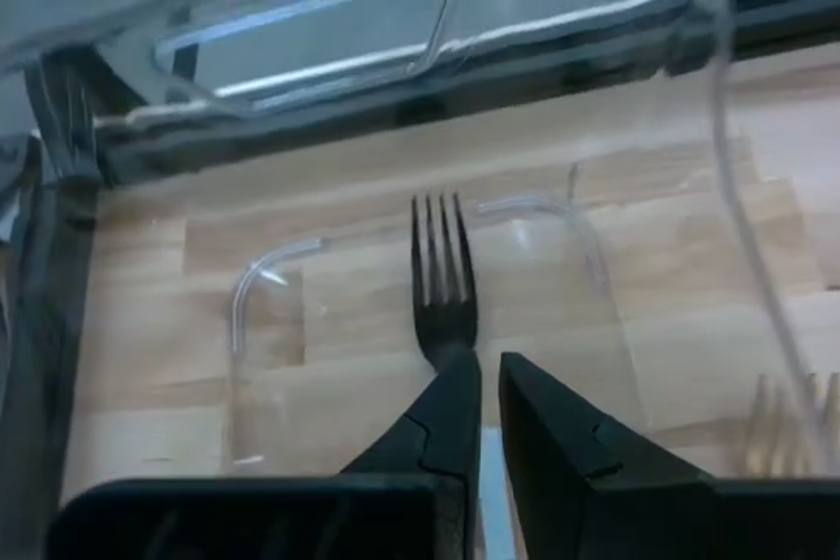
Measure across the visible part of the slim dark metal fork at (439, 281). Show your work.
Physical size ~ 2.3 cm
Edge pixels: (413, 284), (474, 278)
Apparent size = sqrt((474 - 413)**2 + (284 - 278)**2) = 61 px
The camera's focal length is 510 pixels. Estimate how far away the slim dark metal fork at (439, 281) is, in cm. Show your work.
Distance from the camera = focal length * physical size / apparent size = 510 * 2.3 / 61 = 19.2 cm
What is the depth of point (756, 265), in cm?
17.4
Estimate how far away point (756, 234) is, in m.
0.18
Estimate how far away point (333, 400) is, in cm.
18.5
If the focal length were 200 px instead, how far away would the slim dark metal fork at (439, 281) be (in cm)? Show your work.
Distance from the camera = focal length * physical size / apparent size = 200 * 2.3 / 61 = 7.5 cm
